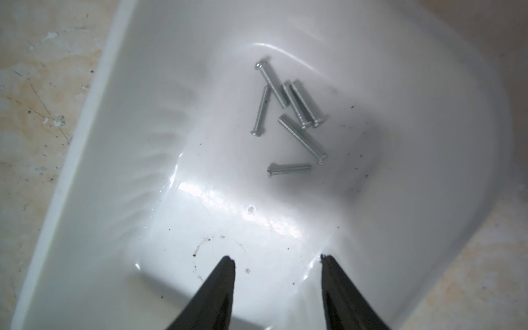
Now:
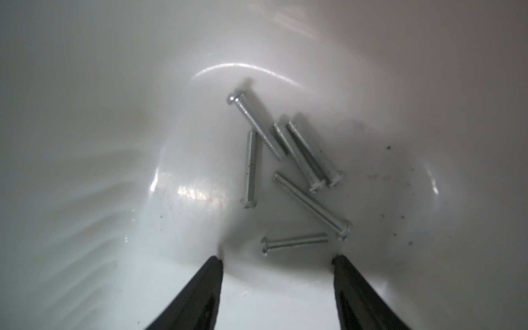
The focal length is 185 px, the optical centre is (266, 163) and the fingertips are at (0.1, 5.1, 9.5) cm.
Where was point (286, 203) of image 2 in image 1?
[285, 138]
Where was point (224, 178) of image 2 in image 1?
[244, 118]
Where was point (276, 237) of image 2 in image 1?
[276, 165]
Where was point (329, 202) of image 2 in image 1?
[313, 139]
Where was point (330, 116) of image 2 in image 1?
[317, 83]
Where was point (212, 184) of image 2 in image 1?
[236, 122]
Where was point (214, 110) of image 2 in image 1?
[243, 73]
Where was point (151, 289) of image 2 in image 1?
[185, 199]
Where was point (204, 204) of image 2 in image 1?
[230, 135]
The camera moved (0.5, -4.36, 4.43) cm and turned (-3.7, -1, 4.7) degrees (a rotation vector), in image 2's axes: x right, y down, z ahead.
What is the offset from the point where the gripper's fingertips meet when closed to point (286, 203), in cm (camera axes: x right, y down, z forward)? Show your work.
Match in image 1: (285, 138)
Lens distortion: small
Corrected for the turn = (285, 138) rotated by (3.7, 1, -4.7) degrees = (286, 124)
Parallax in y = 124 - 203 = -79 px
Pixels from centre = 124 - 163 = -39 px
Depth = (focal length * move down - pixels from centre * move ahead) / parallax = (185 * (-4.36) - (-39) * 4.43) / (-79) = (-806.6 - (-172.77)) / (-79) = -633.83 / (-79) = 8.0 cm
Right of the camera = (x - centre x) * depth / focal length = (286 - 266) * 8.0 / 185 = 0.9 cm
Down from the camera = (y - centre y) * depth / focal length = (203 - 163) * 8.0 / 185 = 1.7 cm
From the fingertips = (right, down, depth) - fingertips = (0.9, 1.7, 8.0) - (0.1, 5.1, 9.5) = (0.8, -3.4, -1.5) cm
Is that point where the fingertips would close? no
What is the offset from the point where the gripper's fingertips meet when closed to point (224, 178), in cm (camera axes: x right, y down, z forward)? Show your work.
Match in image 1: (244, 118)
Lens distortion: small, but non-square pixels can throw off triangulation
Estimated depth ~ 8.7 cm
Right of the camera = (x - centre x) * depth / focal length = (224 - 266) * 8.7 / 185 = -2.0 cm
Down from the camera = (y - centre y) * depth / focal length = (178 - 163) * 8.7 / 185 = 0.7 cm
From the fingertips = (right, down, depth) - fingertips = (-2.0, 0.7, 8.7) - (0.1, 5.1, 9.5) = (-2.1, -4.4, -0.8) cm
Is that point where the fingertips would close? no
